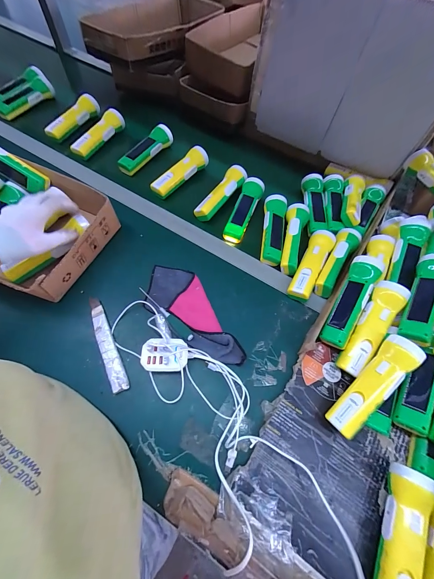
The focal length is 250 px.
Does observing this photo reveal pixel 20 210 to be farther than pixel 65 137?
No

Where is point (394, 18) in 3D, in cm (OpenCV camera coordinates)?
(33.7, -51.4, 46.0)

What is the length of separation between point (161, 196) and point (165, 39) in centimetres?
51.3

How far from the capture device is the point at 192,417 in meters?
0.40

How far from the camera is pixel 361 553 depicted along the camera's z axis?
12.70 inches

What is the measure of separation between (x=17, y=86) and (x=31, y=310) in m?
0.75

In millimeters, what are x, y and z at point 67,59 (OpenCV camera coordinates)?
(-556, -856, 937)

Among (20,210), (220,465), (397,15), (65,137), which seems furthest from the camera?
(65,137)

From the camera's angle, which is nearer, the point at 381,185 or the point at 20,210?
the point at 20,210

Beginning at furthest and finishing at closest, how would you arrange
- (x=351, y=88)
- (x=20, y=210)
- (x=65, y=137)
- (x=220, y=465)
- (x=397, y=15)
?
(x=65, y=137) → (x=351, y=88) → (x=397, y=15) → (x=20, y=210) → (x=220, y=465)

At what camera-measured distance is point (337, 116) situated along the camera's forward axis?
2.155 ft

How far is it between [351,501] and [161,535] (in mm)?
271

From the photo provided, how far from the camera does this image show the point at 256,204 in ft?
1.96

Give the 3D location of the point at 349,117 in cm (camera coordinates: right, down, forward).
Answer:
(36.3, -46.7, 66.7)

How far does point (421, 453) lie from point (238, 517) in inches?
10.80

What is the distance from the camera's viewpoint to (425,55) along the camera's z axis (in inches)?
20.53

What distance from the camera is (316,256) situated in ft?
1.67

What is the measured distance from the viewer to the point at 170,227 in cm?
56.0

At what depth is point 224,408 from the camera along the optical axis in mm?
404

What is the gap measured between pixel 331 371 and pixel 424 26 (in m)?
0.68

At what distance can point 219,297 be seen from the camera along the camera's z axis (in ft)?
1.60

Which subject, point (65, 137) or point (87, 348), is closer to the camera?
point (87, 348)

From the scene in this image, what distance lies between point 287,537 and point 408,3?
35.27 inches
